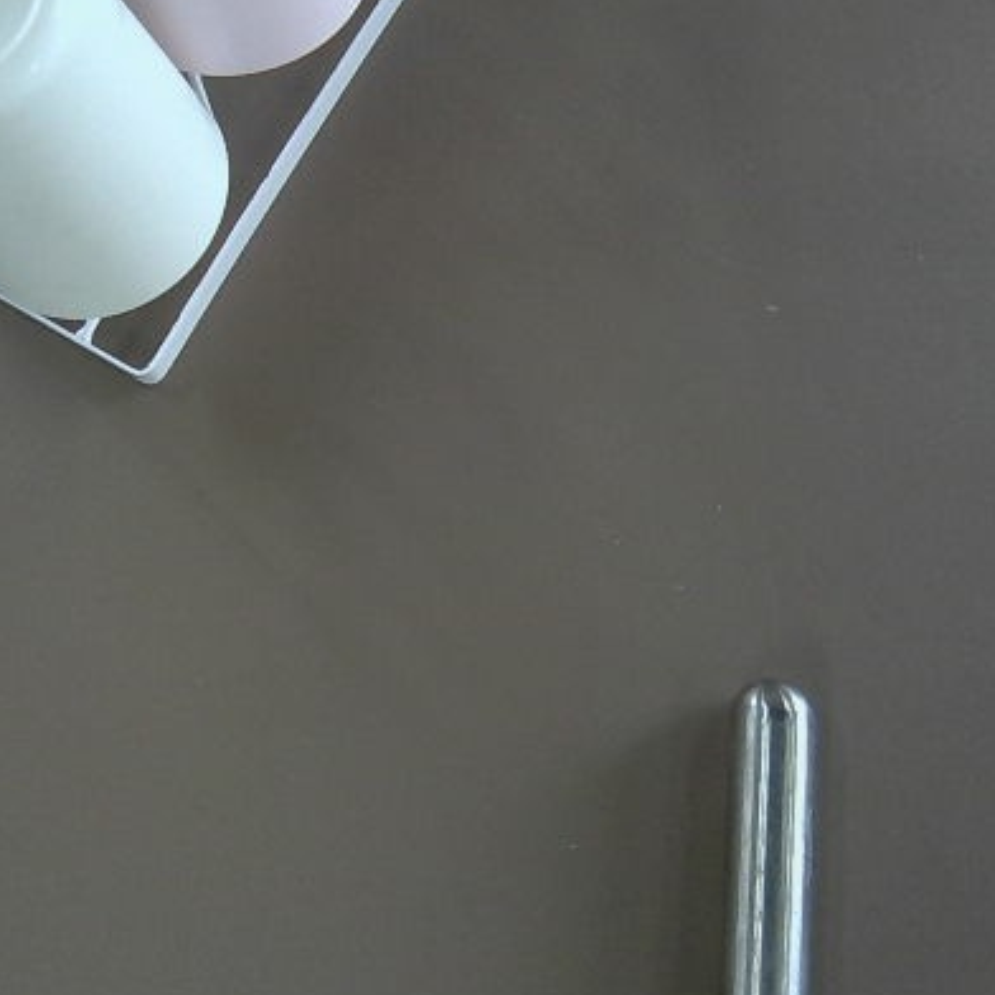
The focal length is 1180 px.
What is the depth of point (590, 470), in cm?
37.9
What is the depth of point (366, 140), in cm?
40.0
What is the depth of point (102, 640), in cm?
37.8
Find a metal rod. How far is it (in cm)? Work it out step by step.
Pixel: (777, 732)
Endpoints: (733, 877), (811, 880)
Size in pixels = sqrt((811 - 733)**2 + (880 - 877)**2) = 78 px
Actual size ~ 2.2 cm
Depth = focal length * actual size / size in pixels = 1180 * 2.2 / 78 = 33.3 cm
